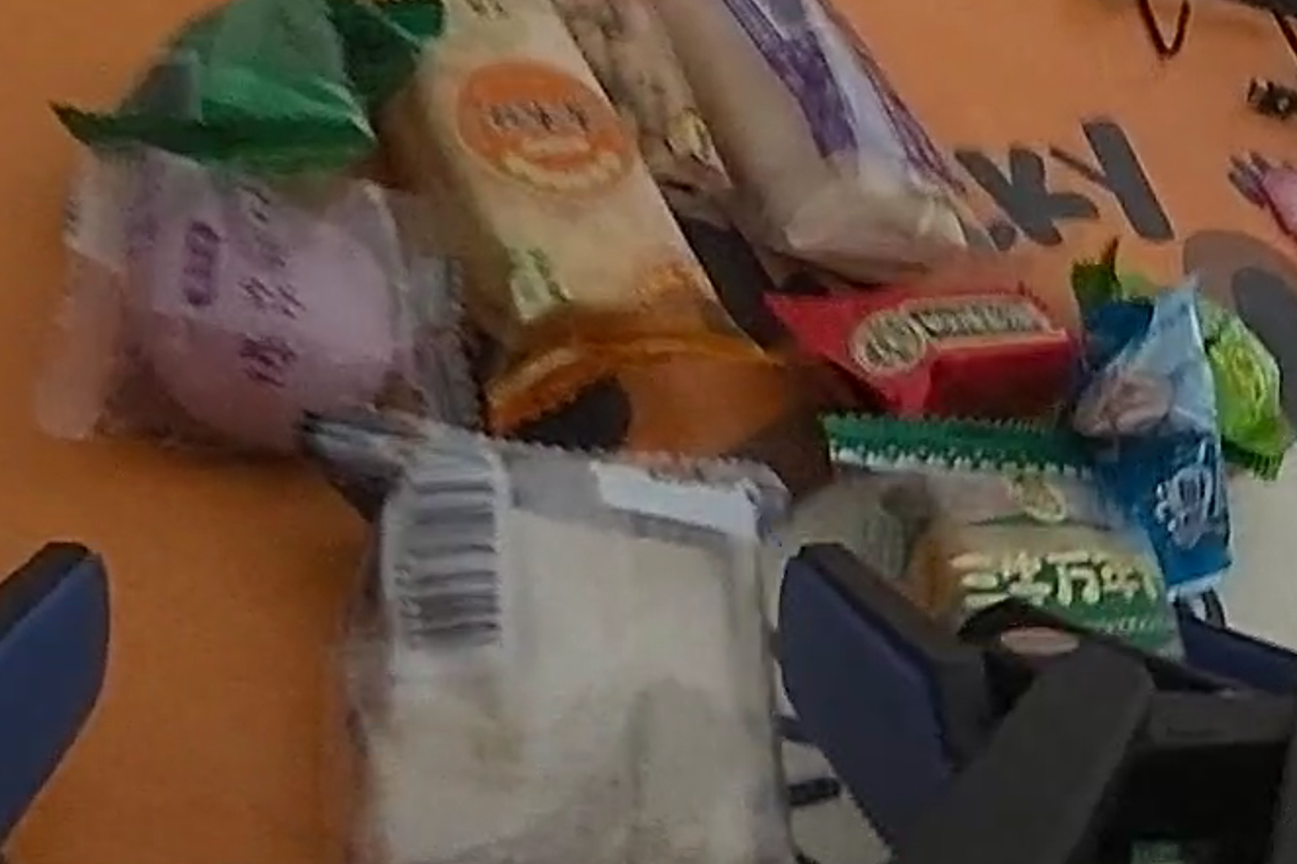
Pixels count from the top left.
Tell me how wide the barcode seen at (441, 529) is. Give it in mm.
Looks like 15 millimeters.
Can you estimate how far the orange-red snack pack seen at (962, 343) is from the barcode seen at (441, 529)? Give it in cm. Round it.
Roughly 12 centimeters.
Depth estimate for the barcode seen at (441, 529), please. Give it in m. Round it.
0.18 meters, roughly.
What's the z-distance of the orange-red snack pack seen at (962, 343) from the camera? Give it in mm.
249 millimeters.
